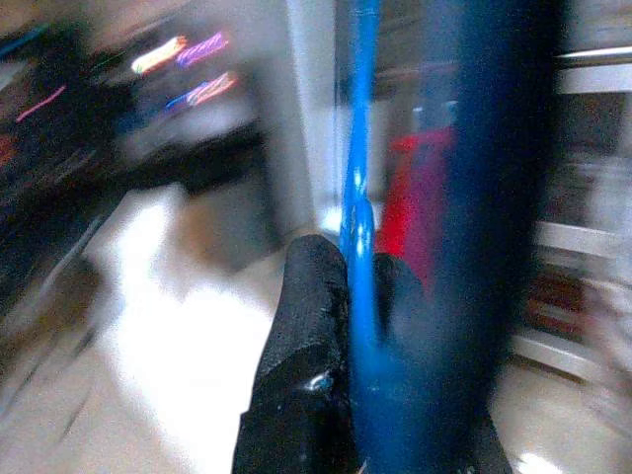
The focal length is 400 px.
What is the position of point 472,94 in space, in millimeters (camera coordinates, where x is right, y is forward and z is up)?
(25, 63, 22)

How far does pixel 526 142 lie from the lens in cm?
6.2

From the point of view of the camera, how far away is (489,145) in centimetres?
6.4

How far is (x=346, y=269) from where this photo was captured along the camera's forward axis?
0.251 ft

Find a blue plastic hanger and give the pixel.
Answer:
[358, 189]

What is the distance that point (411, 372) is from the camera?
0.08m

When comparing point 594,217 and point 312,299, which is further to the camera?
point 594,217

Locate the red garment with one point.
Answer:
(416, 207)

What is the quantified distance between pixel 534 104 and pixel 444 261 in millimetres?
30

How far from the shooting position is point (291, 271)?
3.11 inches

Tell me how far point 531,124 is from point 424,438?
0.06 m

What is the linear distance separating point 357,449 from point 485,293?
37 millimetres

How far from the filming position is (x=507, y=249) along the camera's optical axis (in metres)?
0.06

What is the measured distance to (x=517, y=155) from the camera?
0.204 feet

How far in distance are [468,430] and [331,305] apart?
0.03 metres

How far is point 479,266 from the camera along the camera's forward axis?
6.6 cm

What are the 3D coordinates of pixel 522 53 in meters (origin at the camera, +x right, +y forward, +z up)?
(0.033, 0.063, 0.028)
